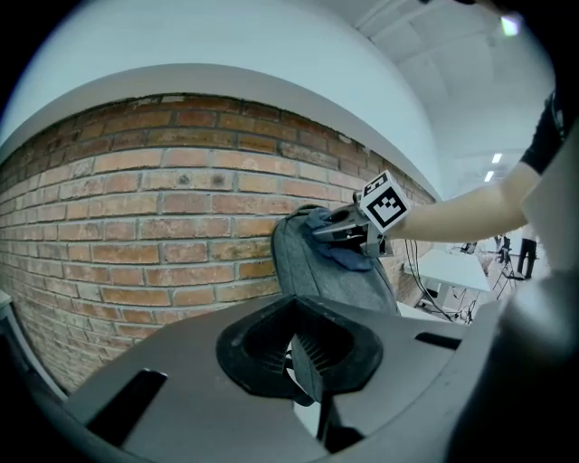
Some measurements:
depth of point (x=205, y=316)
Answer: 7.0 centimetres
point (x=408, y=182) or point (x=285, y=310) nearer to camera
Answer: Point (x=285, y=310)
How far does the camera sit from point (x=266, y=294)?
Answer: 37.7 centimetres
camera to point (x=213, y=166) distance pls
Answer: 29.5 centimetres
